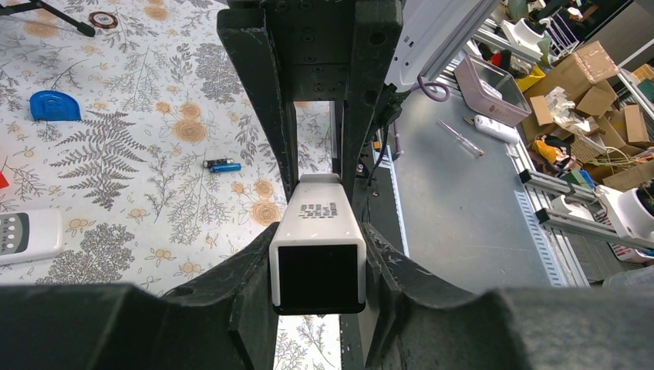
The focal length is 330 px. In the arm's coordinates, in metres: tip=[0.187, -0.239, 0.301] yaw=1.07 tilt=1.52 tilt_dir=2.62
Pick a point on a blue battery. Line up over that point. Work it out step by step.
Blue battery: pixel (230, 167)
Where the gripper would land: (323, 230)
Gap right in the picture ~ -0.043 m
Gap up in the picture ~ 0.240 m
Picture right, in the arm's axes = (cos(yaw), sin(yaw)) = (cos(1.07), sin(1.07)) = (0.480, 0.877)
Picture up, in the arm's axes = (-sin(yaw), cos(yaw)) = (-0.877, 0.480)
Move = gap right * picture right + gap up * picture up = -0.043 * (0.480, 0.877) + 0.240 * (-0.877, 0.480) = (-0.231, 0.077) m
Target = tip + move = (0.187, -0.239) + (-0.231, 0.077) = (-0.044, -0.162) m
Distance to move = sqrt((-0.231)**2 + 0.077**2) = 0.243 m
Lined up to begin with (within 0.02 m)? 0.243 >= 0.02, so no
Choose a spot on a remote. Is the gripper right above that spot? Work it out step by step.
Remote: pixel (30, 227)
Where the gripper would land: (323, 230)
Gap right in the picture ~ -0.221 m
Gap up in the picture ~ 0.094 m
Picture right, in the arm's axes = (cos(yaw), sin(yaw)) = (cos(1.07), sin(1.07)) = (0.480, 0.877)
Picture up, in the arm's axes = (-sin(yaw), cos(yaw)) = (-0.877, 0.480)
Move = gap right * picture right + gap up * picture up = -0.221 * (0.480, 0.877) + 0.094 * (-0.877, 0.480) = (-0.189, -0.149) m
Target = tip + move = (0.187, -0.239) + (-0.189, -0.149) = (-0.002, -0.388) m
Distance to move = sqrt((-0.189)**2 + (-0.149)**2) = 0.241 m
Lined up (within 0.02 m)? 0.241 >= 0.02, so no
